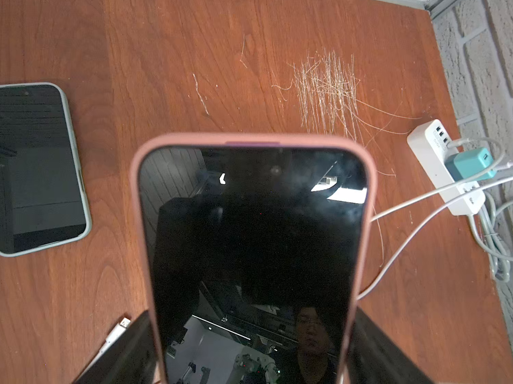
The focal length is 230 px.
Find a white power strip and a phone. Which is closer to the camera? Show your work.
White power strip: pixel (427, 139), depth ≈ 37.3 cm
Phone: pixel (25, 145), depth ≈ 22.2 cm
Depths: 22.2 < 37.3
Closer: phone
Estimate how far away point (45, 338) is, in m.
0.210
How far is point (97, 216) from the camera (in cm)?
23.7
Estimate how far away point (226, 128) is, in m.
0.298
